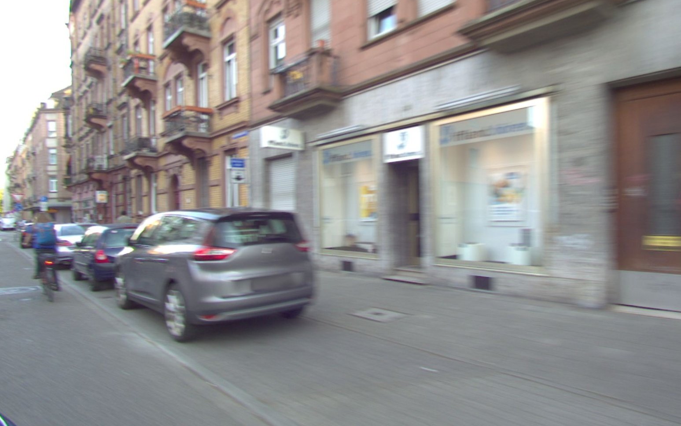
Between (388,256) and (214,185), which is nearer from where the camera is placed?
(388,256)

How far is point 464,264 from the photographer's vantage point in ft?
24.9

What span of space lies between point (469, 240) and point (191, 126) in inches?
524

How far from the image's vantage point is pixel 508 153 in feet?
25.5

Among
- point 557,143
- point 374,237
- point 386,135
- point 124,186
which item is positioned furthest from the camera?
point 124,186

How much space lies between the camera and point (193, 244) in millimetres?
5302

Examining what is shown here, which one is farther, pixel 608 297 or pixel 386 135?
pixel 386 135

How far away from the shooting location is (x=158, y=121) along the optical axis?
2135cm

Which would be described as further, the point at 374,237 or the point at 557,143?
the point at 374,237

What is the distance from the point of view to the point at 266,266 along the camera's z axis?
5318mm

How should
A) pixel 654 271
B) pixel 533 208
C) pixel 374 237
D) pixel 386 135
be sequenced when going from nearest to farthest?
pixel 654 271 < pixel 533 208 < pixel 386 135 < pixel 374 237

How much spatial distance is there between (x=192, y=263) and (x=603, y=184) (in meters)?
5.36

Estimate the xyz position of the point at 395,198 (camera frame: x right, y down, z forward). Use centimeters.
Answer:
(117, -30, 919)

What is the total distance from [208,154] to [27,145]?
80181 mm

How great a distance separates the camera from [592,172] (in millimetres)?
5887

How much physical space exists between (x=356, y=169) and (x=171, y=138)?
8.72 m

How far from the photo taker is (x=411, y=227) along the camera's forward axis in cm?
951

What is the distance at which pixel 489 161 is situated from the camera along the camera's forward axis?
26.5 ft

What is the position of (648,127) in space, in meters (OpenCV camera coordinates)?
(4.11, -1.10, 5.69)

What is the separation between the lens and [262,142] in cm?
1088

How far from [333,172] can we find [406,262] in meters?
3.17

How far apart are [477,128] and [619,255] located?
332 cm

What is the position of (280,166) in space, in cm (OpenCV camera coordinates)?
(-175, -132, 1299)
